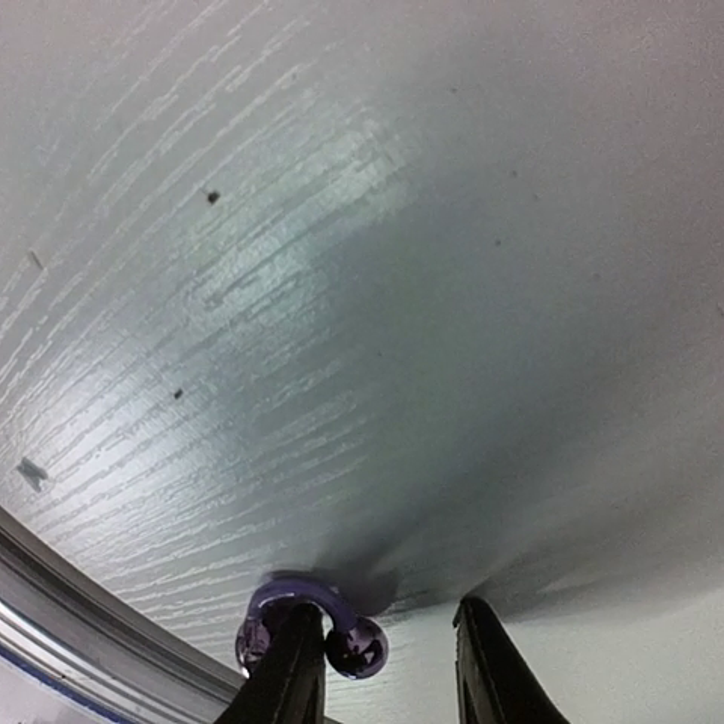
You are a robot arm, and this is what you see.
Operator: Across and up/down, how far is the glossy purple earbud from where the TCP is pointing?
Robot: 7 mm left, then 2 mm down
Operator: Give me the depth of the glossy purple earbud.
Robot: 90 mm
